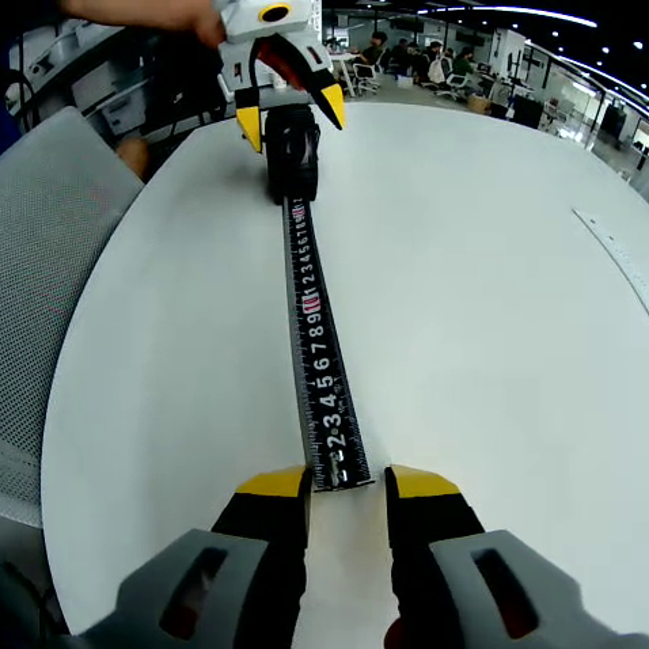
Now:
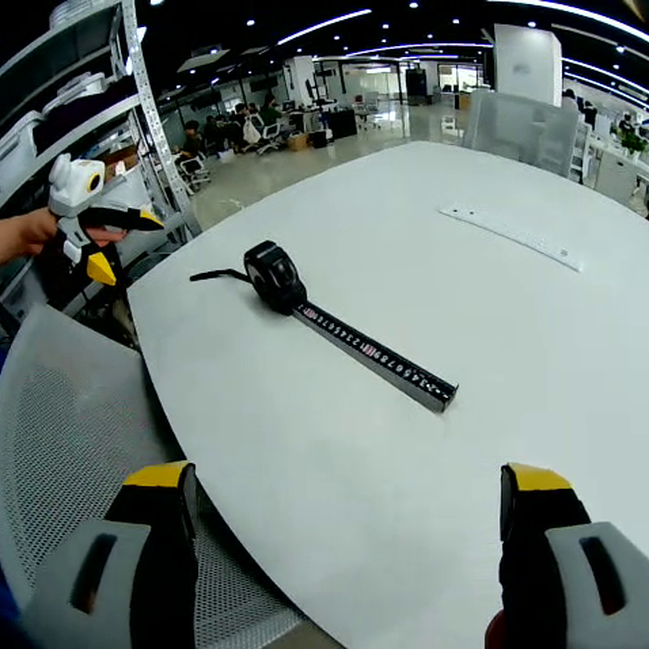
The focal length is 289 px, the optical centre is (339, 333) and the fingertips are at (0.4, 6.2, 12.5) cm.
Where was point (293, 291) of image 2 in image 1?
[301, 174]
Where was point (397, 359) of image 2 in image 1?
[326, 333]
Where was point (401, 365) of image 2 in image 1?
[321, 346]
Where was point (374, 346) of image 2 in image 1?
[320, 301]
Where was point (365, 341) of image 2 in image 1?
[318, 286]
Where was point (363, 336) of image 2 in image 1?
[321, 277]
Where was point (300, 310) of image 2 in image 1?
[292, 204]
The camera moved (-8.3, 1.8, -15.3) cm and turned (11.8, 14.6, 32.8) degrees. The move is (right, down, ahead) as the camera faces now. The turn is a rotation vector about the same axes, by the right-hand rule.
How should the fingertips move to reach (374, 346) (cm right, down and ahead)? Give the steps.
Match in image 1: (320, 301)
Lens distortion: small
With the camera's turn undone = (320, 301) rotated by (-11.8, -14.6, -32.8) degrees = (249, 396)
Parallax in x = 249 − 374 = -125 px
Pixels from centre = 249 − 339 = -90 px
Depth = (focal length × move right − pixels from centre × move ahead) ÷ parallax = (289 × (-8.3) − (-90) × (-15.3)) ÷ (-125) = (-2398.7 − 1377) ÷ (-125) = -3775.7 ÷ (-125) = 30.2 cm
Right of the camera = (x − centre x) × depth ÷ focal length = (374 − 339) × 30.2 ÷ 289 = 3.7 cm
Down from the camera = (y − centre y) × depth ÷ focal length = (346 − 333) × 30.2 ÷ 289 = 1.4 cm
Offset = (right, down, depth) − fingertips = (3.7, 1.4, 30.2) − (0.4, 6.2, 12.5) = (3.3, -4.8, 17.7) cm
Is that point where the fingertips would close? no
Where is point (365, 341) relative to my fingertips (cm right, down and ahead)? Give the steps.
Match in image 1: (318, 286)
Lens distortion: small
With the camera's turn undone = (318, 286) rotated by (-11.8, -14.6, -32.8) degrees = (238, 383)
Parallax in x = 238 − 365 = -127 px
Pixels from centre = 238 − 339 = -101 px
Depth = (focal length × move right − pixels from centre × move ahead) ÷ parallax = (289 × (-8.3) − (-101) × (-15.3)) ÷ (-127) = (-2398.7 − 1545.3) ÷ (-127) = -3944 ÷ (-127) = 31.1 cm
Right of the camera = (x − centre x) × depth ÷ focal length = (365 − 339) × 31.1 ÷ 289 = 2.8 cm
Down from the camera = (y − centre y) × depth ÷ focal length = (341 − 333) × 31.1 ÷ 289 = 0.9 cm
Offset = (right, down, depth) − fingertips = (2.8, 0.9, 31.1) − (0.4, 6.2, 12.5) = (2.4, -5.3, 18.6) cm
Is that point where the fingertips would close? no
